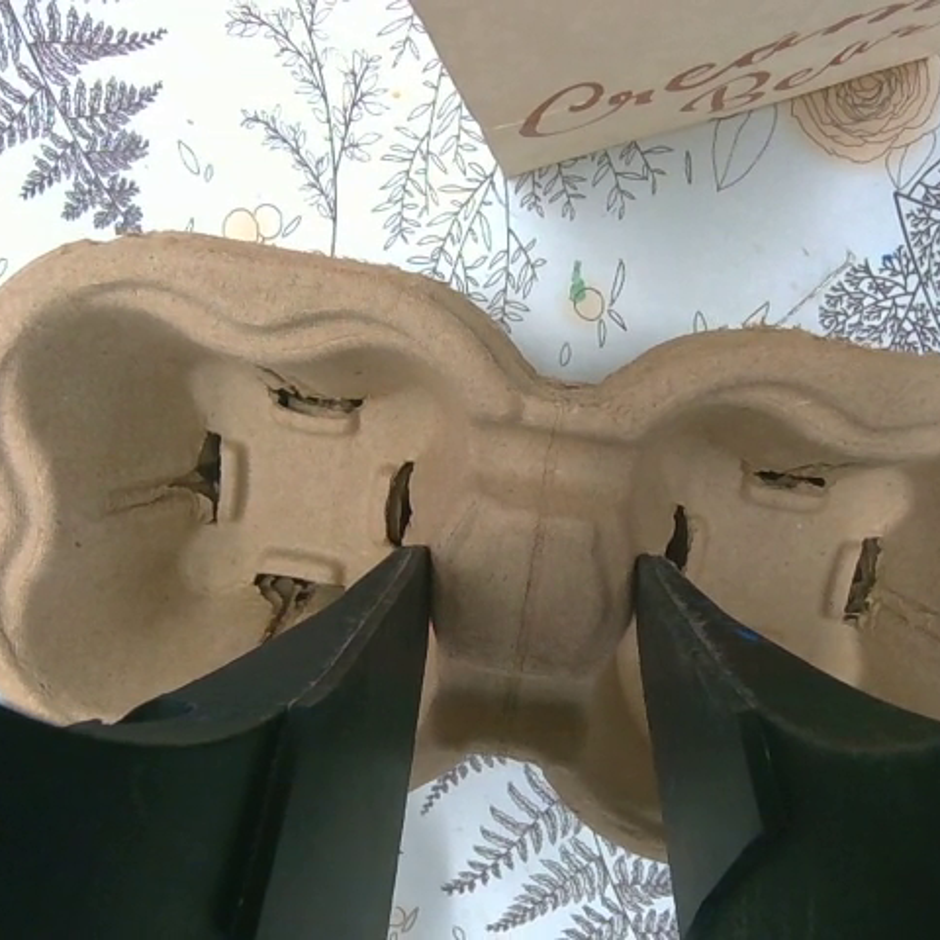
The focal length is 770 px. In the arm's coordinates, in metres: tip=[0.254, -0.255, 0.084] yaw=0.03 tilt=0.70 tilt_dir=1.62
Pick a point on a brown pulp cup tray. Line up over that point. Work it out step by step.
Brown pulp cup tray: pixel (204, 425)
Spot straight below the gripper: (531, 569)
Gap right in the picture ≈ -0.072 m
Gap up in the picture ≈ 0.025 m
Picture right, in the arm's axes = (cos(yaw), sin(yaw)) = (cos(0.03), sin(0.03)) = (1.000, 0.030)
Picture up, in the arm's axes = (-sin(yaw), cos(yaw)) = (-0.030, 1.000)
Move = gap right × picture right + gap up × picture up = -0.072 × (1.000, 0.030) + 0.025 × (-0.030, 1.000) = (-0.073, 0.023) m
New position = tip + move = (0.254, -0.255) + (-0.073, 0.023) = (0.181, -0.232) m
Length of the move = √((-0.073)² + 0.023²) = 0.077 m
Lined up before moving (within 0.02 m)? 0.077 ≥ 0.02, so no
